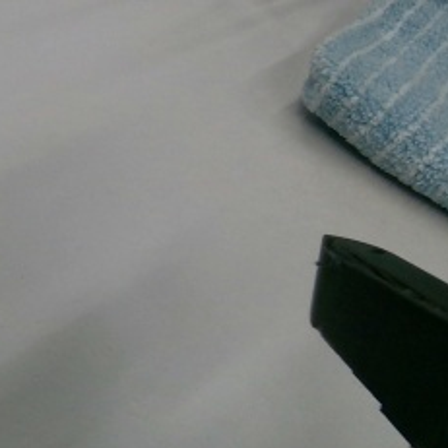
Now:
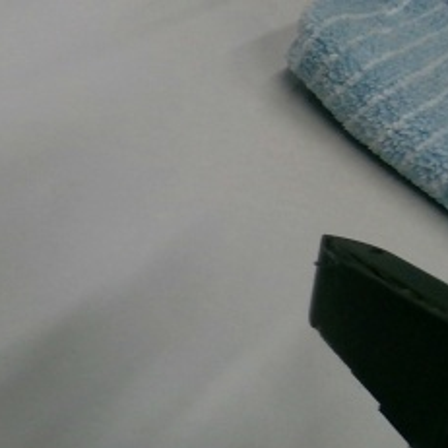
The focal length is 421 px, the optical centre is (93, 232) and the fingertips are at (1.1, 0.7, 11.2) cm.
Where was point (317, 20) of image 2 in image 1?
[331, 64]
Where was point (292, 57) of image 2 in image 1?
[309, 99]
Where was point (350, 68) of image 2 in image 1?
[372, 109]
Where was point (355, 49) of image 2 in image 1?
[373, 88]
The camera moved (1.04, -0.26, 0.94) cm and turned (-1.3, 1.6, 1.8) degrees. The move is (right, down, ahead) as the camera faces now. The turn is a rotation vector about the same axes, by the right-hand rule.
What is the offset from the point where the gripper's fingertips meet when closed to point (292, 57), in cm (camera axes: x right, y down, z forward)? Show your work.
Match in image 1: (309, 99)
Lens distortion: too large to triangulate
Estimated depth: about 19.7 cm
Right of the camera = (x - centre x) * depth / focal length = (292 - 93) * 19.7 / 421 = 9.3 cm
Down from the camera = (y - centre y) * depth / focal length = (57 - 232) * 19.7 / 421 = -8.2 cm
From the fingertips = (right, down, depth) - fingertips = (9.3, -8.2, 19.7) - (1.1, 0.7, 11.2) = (8.2, -8.9, 8.5) cm
Between the fingers? no
